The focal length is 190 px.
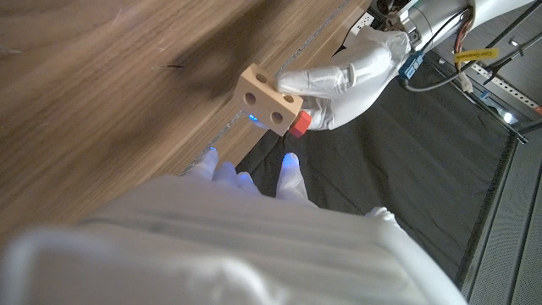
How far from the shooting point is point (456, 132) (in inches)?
31.94

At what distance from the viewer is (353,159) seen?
724 millimetres

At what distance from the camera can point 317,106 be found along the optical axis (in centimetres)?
24.1

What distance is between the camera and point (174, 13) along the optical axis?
170mm

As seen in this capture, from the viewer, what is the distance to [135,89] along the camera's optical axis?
0.601 ft

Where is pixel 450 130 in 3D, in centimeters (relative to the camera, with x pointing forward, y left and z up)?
(81.1, -75.9, 11.5)

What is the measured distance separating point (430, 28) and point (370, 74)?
3.69 inches

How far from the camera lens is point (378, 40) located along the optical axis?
223mm

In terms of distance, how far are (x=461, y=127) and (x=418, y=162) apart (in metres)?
0.287

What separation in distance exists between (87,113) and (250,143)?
46.0 centimetres

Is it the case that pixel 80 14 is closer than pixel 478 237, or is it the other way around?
pixel 80 14

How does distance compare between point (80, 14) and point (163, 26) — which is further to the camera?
point (163, 26)

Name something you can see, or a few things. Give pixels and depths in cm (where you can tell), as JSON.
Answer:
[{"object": "block", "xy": [270, 100], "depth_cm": 19.0}, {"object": "red cap", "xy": [300, 124]}]

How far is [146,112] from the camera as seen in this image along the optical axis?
8.28 inches

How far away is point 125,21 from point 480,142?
120.4 cm

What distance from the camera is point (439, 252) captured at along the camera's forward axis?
2.180 ft

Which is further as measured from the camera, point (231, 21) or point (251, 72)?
point (231, 21)

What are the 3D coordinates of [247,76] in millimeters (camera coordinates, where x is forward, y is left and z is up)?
(182, 25, 74)
